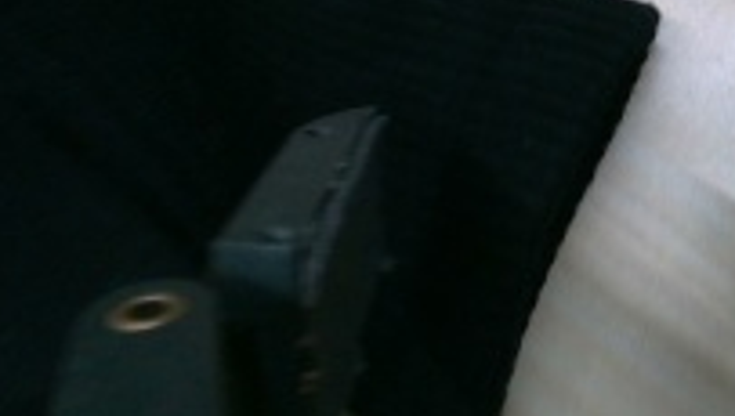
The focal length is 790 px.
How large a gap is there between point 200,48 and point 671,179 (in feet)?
0.277

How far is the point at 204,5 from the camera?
14.8cm

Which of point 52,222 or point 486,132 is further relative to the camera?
point 52,222

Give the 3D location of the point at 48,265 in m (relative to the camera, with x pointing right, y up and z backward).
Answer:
(-0.047, -0.008, -0.129)

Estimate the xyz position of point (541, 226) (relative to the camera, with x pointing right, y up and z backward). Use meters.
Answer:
(0.023, -0.002, -0.101)

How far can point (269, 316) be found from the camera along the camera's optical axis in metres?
0.072

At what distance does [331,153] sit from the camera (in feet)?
0.292

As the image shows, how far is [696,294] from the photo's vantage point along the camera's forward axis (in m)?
0.112

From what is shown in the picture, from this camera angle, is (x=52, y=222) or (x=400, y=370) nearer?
(x=400, y=370)

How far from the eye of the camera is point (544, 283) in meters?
0.109

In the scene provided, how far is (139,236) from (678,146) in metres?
0.084

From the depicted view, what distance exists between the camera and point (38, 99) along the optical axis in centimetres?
14.4

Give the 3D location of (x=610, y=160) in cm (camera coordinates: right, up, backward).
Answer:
(3.6, 0.7, -11.3)

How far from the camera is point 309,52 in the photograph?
0.438ft

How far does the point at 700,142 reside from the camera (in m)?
0.117

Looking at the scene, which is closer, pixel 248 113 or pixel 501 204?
pixel 501 204

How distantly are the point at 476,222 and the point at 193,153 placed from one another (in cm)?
5.1

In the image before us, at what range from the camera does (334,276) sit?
7.7cm

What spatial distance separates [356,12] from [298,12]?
0.012 meters

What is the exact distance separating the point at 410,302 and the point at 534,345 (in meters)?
0.019
